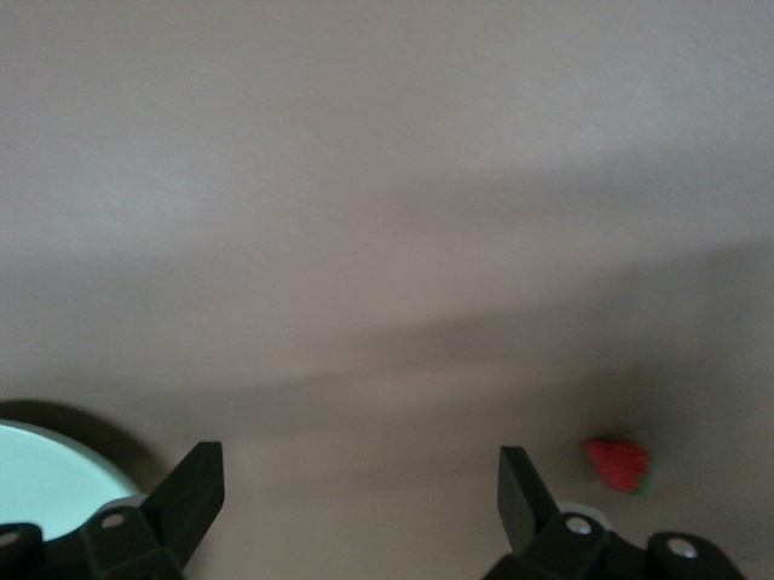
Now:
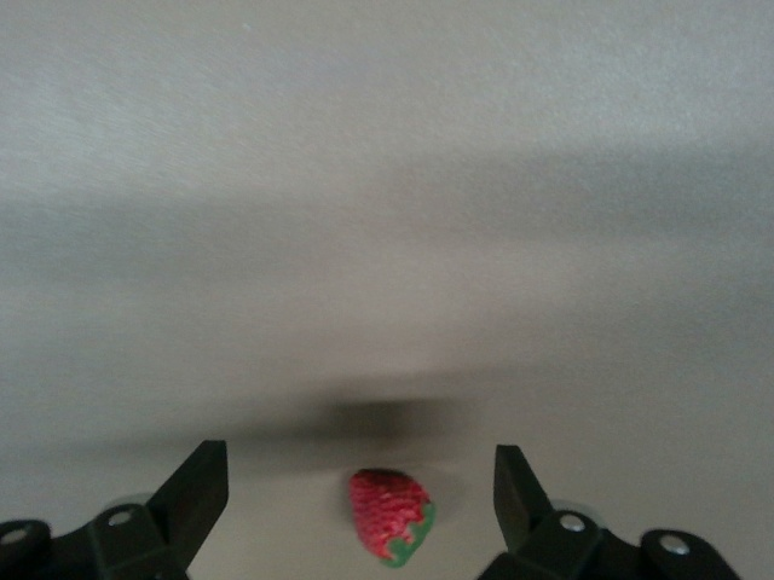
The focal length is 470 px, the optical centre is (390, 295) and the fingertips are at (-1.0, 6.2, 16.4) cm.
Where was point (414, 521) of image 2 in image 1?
[647, 466]
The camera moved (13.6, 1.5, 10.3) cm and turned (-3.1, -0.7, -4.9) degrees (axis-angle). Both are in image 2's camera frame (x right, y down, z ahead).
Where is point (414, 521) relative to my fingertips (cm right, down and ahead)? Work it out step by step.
In image 1: (647, 466)
Lens distortion: small
Corrected for the turn = (647, 466) rotated by (3.1, 0.7, 4.9) degrees = (635, 460)
Disparity in x = 635 − 414 = 221 px
Pixels from centre = 635 − 390 = 245 px
Depth = (focal length × move right − pixels from centre × move ahead) / disparity = (470 × 13.6 − 245 × 10.3) / 221 = (6392 − 2523.5) / 221 = 3868.5 / 221 = 17.5 cm
Right of the camera = (x − centre x) × depth / focal length = (414 − 390) × 17.5 / 470 = 0.9 cm
Down from the camera = (y − centre y) × depth / focal length = (521 − 295) × 17.5 / 470 = 8.4 cm
Offset = (right, down, depth) − fingertips = (0.9, 8.4, 17.5) − (-1.0, 6.2, 16.4) = (1.9, 2.2, 1.1) cm
Would closing now pinch that exact spot? no
